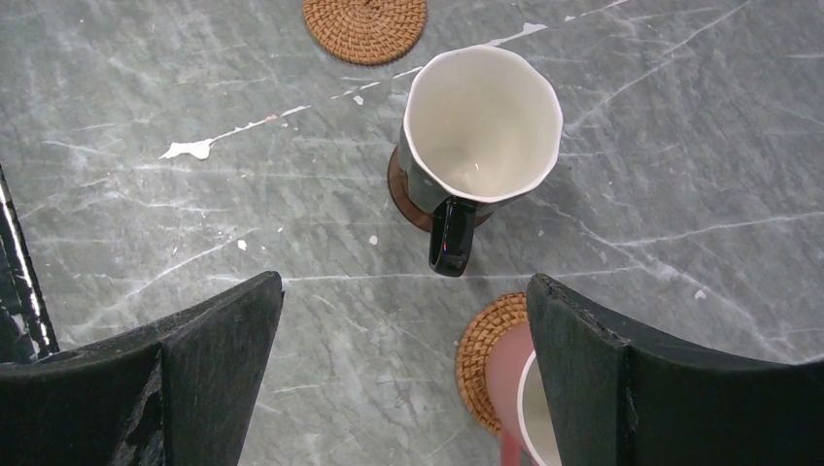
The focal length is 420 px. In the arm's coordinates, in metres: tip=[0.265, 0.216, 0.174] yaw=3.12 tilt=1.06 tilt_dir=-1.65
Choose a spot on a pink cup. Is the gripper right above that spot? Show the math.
Pink cup: pixel (513, 376)
Spot straight below the gripper: (388, 298)
Error right in the picture ≈ 0.062 m
Error up in the picture ≈ -0.042 m
Picture right, in the arm's axes = (cos(yaw), sin(yaw)) = (cos(3.12), sin(3.12)) = (-1.000, 0.022)
Picture up, in the arm's axes = (-sin(yaw), cos(yaw)) = (-0.022, -1.000)
Move = error right * picture right + error up * picture up = 0.062 * (-1.000, 0.022) + (-0.042) * (-0.022, -1.000) = (-0.061, 0.043) m
Goal = tip + move = (0.265, 0.216) + (-0.061, 0.043) = (0.204, 0.259) m
Length of the move = sqrt((-0.061)^2 + 0.043^2) = 0.075 m
Lined up (within 0.02 m)? 0.075 >= 0.02, so no
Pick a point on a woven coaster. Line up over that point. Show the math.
Woven coaster: pixel (367, 31)
Spot straight below the gripper: (388, 298)
Error right in the picture ≈ -0.021 m
Error up in the picture ≈ 0.213 m
Picture right, in the arm's axes = (cos(yaw), sin(yaw)) = (cos(3.12), sin(3.12)) = (-1.000, 0.022)
Picture up, in the arm's axes = (-sin(yaw), cos(yaw)) = (-0.022, -1.000)
Move = error right * picture right + error up * picture up = -0.021 * (-1.000, 0.022) + 0.213 * (-0.022, -1.000) = (0.016, -0.213) m
Goal = tip + move = (0.265, 0.216) + (0.016, -0.213) = (0.281, 0.003) m
Length of the move = sqrt(0.016^2 + (-0.213)^2) = 0.214 m
Lined up already (within 0.02 m)? 0.214 >= 0.02, so no
